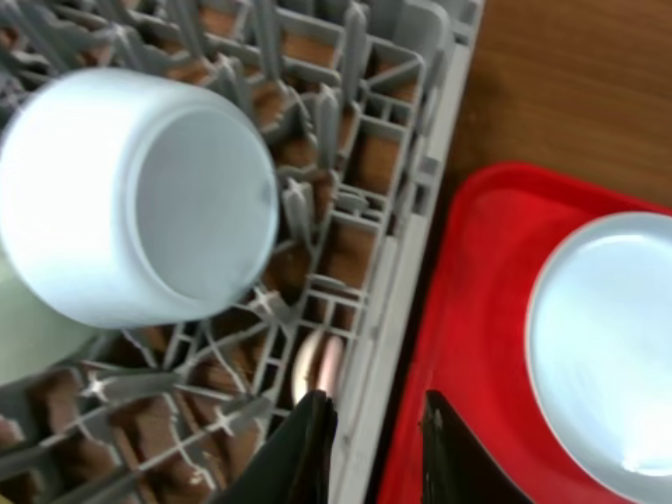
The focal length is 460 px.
The plate near (660, 349): still ahead of the fingertips after they advance 0.07 m in the direction they face? True or false?
True.
Lateral offset, tool tip to the plate near (660, 349) (metres)? Number only. Count left as positive.
-0.192
